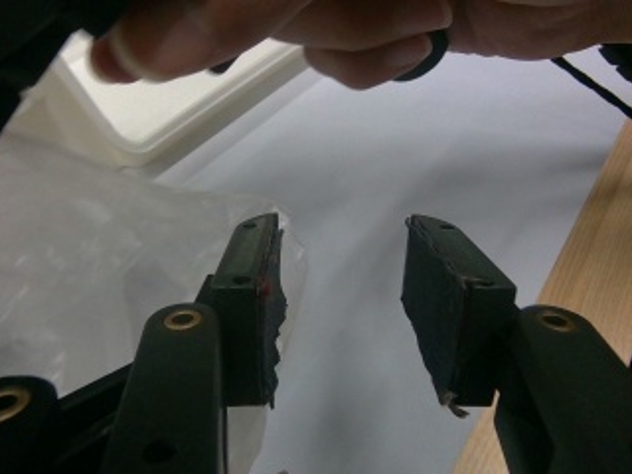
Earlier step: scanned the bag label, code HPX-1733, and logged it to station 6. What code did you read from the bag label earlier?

HPX-1733

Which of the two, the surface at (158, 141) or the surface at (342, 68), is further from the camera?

The surface at (158, 141).

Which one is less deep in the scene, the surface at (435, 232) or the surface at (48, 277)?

The surface at (435, 232).

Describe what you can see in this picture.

The open black jaws of a gripper are over a pale grey surface, with a clear plastic bag on the left, part of a white tray at the upper left, a person's fingers at the top and a wood-grain strip on the right.

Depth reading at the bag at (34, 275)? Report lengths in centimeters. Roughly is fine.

19 cm.

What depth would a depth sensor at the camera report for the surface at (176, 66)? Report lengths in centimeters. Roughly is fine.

8 cm.

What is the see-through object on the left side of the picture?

A clear plastic bag

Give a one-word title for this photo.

Gripper

